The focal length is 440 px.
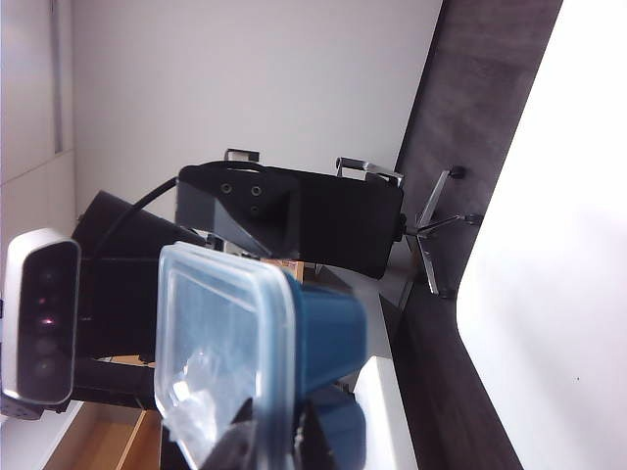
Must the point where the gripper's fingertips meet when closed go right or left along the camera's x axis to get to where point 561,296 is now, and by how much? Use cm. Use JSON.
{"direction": "right", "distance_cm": 18.4}

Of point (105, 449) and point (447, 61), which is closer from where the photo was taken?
point (447, 61)

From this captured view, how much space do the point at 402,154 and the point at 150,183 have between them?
1997 millimetres

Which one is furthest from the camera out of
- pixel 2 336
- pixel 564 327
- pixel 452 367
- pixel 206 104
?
pixel 206 104

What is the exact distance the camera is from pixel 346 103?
132.40 inches

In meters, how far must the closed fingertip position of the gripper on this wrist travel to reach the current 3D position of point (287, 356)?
0.012

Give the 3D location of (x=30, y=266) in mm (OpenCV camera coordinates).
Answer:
(-124, 14, 193)

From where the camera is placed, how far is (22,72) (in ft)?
9.424

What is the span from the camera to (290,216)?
228 millimetres

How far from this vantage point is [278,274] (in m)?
0.111

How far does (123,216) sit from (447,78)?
2.998m

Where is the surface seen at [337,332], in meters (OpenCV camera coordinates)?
(0.005, 0.027, 0.122)

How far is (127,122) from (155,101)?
0.896 ft

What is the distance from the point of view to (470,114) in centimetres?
242.5

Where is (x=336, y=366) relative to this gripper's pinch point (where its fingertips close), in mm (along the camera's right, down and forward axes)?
(14, -1, 24)

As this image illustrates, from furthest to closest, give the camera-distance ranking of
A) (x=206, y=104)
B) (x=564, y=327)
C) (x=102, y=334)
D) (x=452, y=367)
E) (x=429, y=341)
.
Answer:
1. (x=206, y=104)
2. (x=429, y=341)
3. (x=452, y=367)
4. (x=564, y=327)
5. (x=102, y=334)

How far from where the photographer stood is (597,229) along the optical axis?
30.1cm

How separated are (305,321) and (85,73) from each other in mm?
3724

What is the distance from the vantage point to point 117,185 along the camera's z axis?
3524 mm

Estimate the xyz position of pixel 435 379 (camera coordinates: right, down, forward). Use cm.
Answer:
(59.2, 74.2, 227.5)

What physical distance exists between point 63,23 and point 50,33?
134 millimetres

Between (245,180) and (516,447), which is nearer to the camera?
(245,180)

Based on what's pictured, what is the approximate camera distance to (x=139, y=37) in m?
3.137

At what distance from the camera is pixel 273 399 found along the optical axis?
0.328 ft

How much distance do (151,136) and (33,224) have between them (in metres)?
1.078

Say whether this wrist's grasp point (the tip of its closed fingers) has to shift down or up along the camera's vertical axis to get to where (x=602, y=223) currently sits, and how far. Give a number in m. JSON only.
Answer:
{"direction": "up", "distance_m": 0.044}

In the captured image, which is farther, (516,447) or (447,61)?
(447,61)
